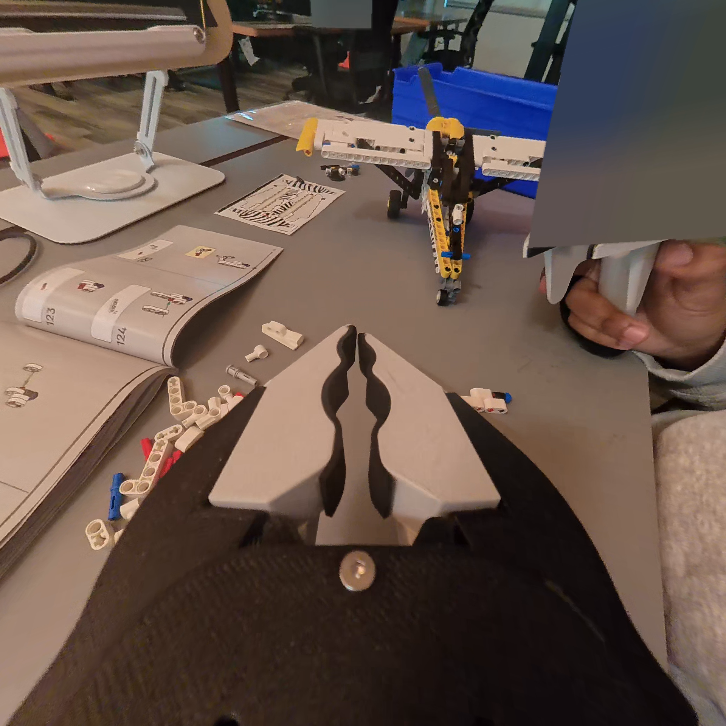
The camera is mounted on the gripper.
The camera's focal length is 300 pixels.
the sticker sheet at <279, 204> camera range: 39.1cm
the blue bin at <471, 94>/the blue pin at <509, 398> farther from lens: The blue bin
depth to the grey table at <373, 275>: 31.0cm
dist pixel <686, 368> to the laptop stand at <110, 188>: 61.2cm
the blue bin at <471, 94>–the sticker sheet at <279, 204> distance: 30.2cm
